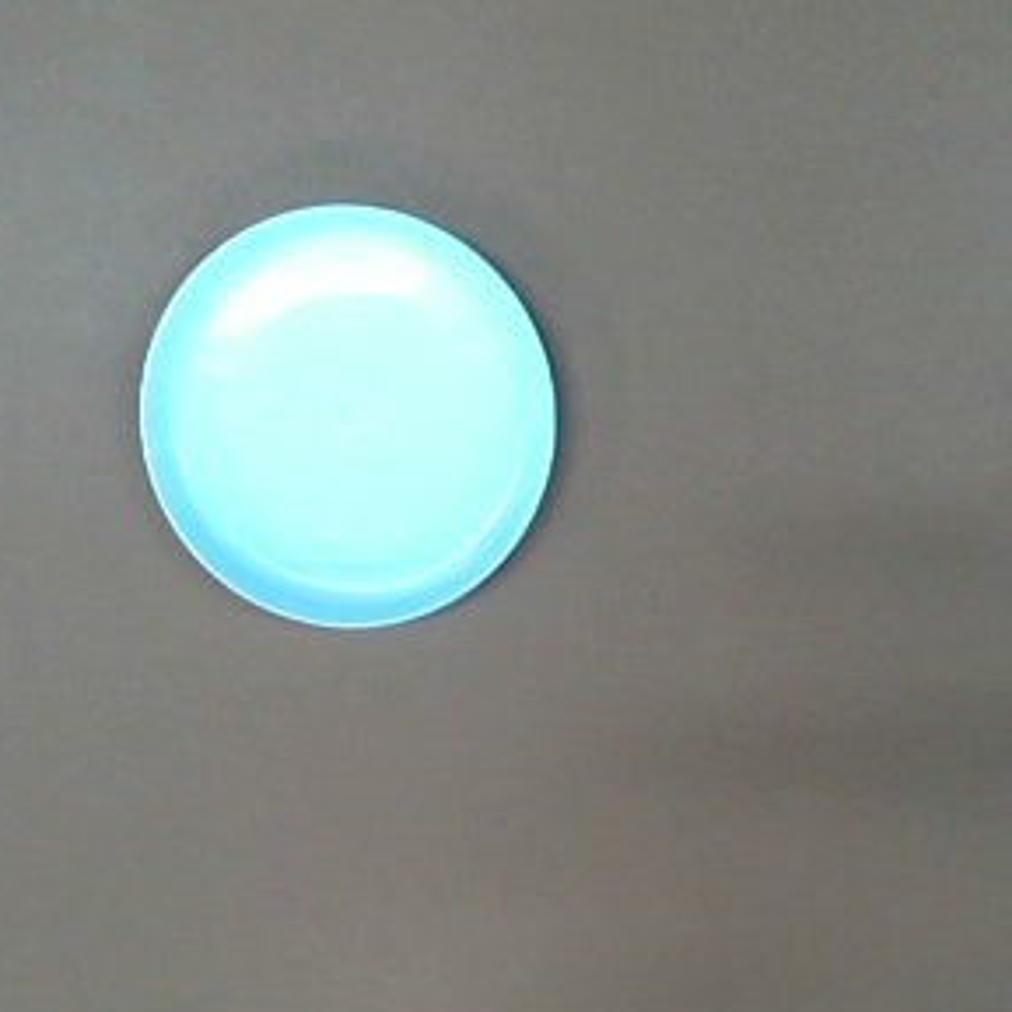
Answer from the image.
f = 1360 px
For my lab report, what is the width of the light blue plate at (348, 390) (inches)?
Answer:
Somewhere near 7.3 in.
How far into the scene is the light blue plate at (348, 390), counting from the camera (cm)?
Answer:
Roughly 60.9 cm from the viewpoint.
